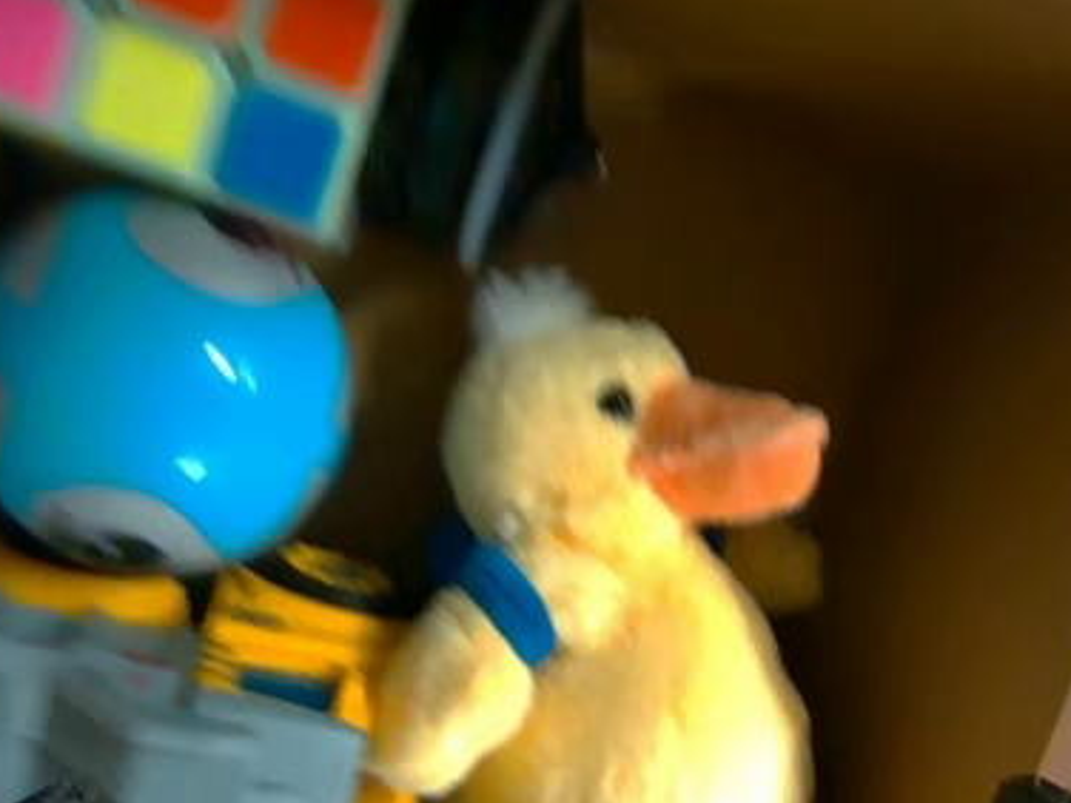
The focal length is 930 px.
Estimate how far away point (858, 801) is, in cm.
19.0
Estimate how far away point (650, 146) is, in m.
0.197
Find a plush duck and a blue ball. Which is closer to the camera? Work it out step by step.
Plush duck: at (591, 710), depth ≈ 15.8 cm
Blue ball: at (146, 388), depth ≈ 12.8 cm
Compare the depths: 12.8 < 15.8
Answer: blue ball
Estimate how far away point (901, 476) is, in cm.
20.0
